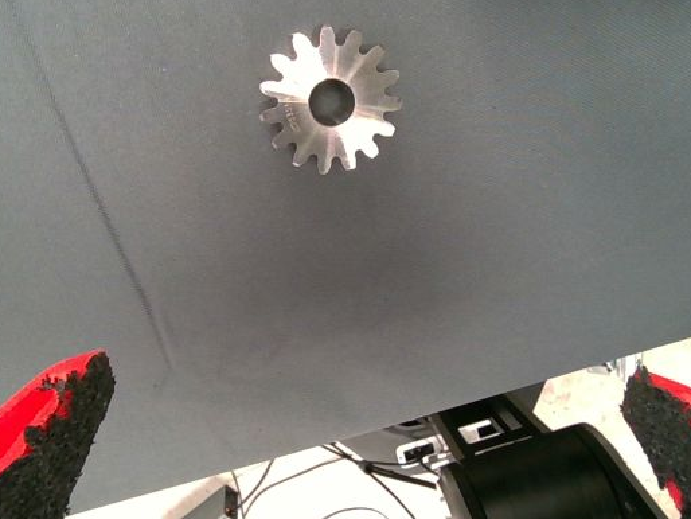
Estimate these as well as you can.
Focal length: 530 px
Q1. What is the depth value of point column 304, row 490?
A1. 1.504 metres

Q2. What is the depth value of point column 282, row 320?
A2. 0.256 metres

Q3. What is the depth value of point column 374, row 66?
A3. 0.187 metres

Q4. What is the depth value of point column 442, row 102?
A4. 0.227 metres

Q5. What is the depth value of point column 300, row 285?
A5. 0.250 metres

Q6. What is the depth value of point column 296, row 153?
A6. 0.195 metres

